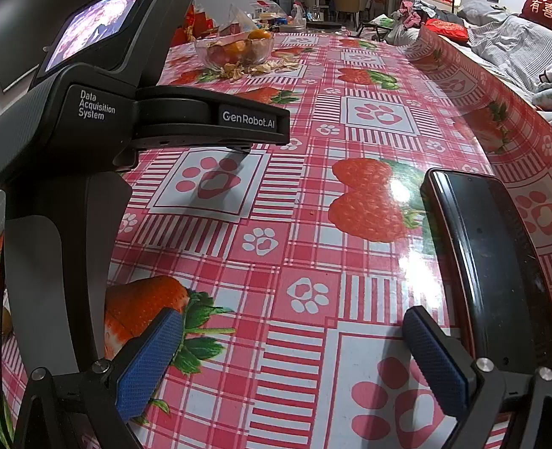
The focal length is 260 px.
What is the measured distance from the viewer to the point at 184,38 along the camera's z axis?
6.610ft

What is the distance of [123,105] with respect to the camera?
6.5 centimetres

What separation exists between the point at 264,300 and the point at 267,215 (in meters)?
0.053

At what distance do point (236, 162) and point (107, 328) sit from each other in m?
0.142

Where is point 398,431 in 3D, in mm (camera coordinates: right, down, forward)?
(50, 86, 75)

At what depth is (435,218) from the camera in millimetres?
143

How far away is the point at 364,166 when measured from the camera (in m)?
0.178

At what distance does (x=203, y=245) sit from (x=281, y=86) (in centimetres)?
23.3

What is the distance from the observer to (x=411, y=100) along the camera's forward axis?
260 millimetres

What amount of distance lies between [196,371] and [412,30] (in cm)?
261.8

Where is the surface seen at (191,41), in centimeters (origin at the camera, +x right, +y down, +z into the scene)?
(-90.3, -190.2, 213.0)

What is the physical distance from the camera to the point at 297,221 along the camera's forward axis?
0.150 metres

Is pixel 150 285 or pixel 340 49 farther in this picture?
pixel 340 49

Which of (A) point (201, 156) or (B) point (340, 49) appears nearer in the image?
(A) point (201, 156)

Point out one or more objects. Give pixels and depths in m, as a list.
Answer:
- black phone (489,260): 0.108 m

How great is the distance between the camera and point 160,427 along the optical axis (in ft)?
0.266

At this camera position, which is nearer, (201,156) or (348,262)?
(348,262)

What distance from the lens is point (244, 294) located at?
123 mm
